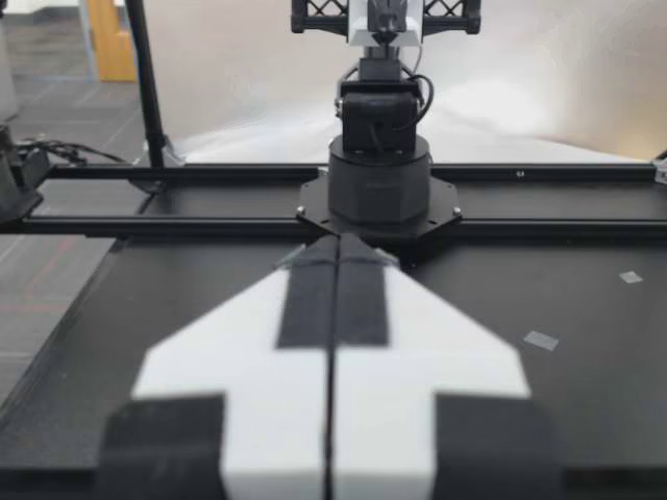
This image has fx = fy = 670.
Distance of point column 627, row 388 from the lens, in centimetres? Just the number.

55.1

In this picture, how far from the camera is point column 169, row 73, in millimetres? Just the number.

1011

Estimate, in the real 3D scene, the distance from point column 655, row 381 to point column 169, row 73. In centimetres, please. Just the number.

79.0

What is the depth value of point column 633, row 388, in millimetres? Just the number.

551

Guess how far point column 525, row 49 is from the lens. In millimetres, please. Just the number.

1008

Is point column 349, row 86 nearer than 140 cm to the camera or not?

yes

